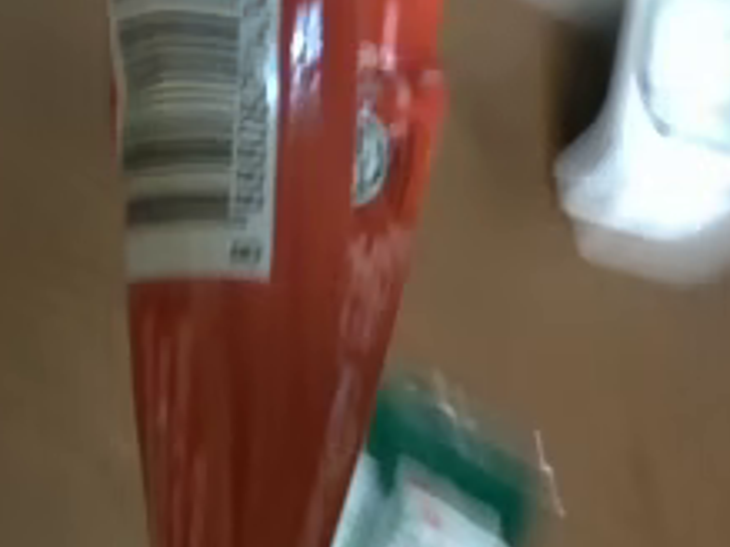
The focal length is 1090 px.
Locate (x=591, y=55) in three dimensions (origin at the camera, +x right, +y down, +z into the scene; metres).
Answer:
(0.128, -0.126, 0.650)

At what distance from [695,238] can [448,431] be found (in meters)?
0.186

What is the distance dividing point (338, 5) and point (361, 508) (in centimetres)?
39.2

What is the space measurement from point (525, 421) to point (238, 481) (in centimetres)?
47.0

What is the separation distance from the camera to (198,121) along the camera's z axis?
92 millimetres

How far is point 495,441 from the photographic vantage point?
530mm

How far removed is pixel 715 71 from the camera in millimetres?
571

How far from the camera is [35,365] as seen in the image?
0.432m

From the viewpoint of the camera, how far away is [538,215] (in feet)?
1.941

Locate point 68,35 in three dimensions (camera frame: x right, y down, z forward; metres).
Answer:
(-0.138, -0.110, 0.490)

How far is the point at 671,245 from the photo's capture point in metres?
0.617

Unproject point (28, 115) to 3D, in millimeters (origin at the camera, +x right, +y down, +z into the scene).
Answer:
(-150, -70, 467)

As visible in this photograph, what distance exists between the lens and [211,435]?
85 millimetres

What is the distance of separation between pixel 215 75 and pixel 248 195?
0.011 m

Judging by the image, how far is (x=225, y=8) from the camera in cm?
9.4

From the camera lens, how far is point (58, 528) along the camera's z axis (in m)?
0.416

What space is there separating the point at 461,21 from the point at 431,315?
6.94 inches
